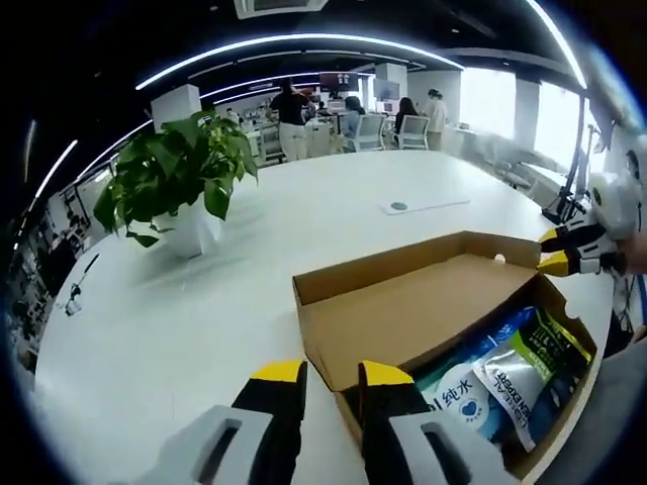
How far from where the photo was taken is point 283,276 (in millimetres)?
340

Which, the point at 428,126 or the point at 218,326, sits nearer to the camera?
the point at 218,326

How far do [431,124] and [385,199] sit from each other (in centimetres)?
317.9

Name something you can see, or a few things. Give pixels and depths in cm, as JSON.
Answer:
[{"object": "potted plant", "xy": [176, 187], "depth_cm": 26.7}, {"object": "white table", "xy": [182, 303], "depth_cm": 30.4}]

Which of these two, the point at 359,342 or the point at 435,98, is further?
the point at 435,98

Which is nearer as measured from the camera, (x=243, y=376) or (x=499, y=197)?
(x=243, y=376)

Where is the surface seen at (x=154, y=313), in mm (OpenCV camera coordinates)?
(-335, 93, 286)

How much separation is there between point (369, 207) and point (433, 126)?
128.41 inches

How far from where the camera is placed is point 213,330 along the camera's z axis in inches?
10.43

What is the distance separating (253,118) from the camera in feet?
14.165

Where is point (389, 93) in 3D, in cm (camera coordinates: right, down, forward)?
(94.9, -287.6, 265.1)

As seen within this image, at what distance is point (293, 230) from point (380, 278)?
0.227 meters

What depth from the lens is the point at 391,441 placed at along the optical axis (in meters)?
0.049

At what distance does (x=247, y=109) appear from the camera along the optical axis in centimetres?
441.3

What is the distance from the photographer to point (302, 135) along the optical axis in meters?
2.305

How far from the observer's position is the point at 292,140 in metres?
2.301

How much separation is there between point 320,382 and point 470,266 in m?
0.259

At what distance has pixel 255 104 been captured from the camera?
4.408m
